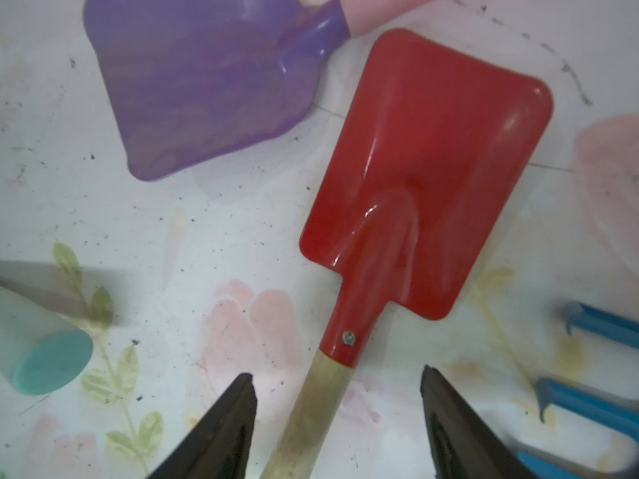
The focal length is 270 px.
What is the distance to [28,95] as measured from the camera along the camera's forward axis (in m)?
0.150

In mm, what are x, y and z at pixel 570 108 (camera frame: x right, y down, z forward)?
(97, -47, 97)

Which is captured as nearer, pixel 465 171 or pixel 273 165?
pixel 465 171

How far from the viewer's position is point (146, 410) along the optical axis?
15.0 centimetres

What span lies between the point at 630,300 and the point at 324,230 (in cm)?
12.3

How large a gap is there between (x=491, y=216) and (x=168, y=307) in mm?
154

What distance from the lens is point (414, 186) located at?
0.102m

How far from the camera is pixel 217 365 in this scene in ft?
0.456

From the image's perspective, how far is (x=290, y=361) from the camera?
0.427 feet

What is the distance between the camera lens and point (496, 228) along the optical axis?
106 millimetres

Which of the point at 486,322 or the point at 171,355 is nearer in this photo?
the point at 486,322

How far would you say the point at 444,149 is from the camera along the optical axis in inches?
3.82

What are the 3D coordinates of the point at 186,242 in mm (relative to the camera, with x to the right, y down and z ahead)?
(-65, 1, 137)

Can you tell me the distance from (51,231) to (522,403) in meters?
0.244

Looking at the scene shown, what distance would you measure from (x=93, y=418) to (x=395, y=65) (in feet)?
0.738

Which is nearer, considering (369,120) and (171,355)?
(369,120)

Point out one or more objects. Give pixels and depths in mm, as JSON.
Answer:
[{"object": "purple scoop", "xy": [209, 87], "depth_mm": 118}]

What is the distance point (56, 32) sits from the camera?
14.3cm
